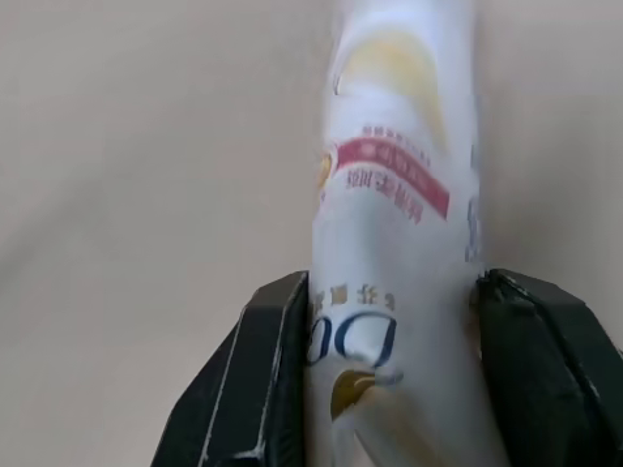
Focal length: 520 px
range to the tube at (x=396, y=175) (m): 0.09
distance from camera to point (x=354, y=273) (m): 0.07
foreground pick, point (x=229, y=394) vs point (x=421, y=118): point (x=229, y=394)
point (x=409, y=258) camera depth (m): 0.08
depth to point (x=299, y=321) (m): 0.08
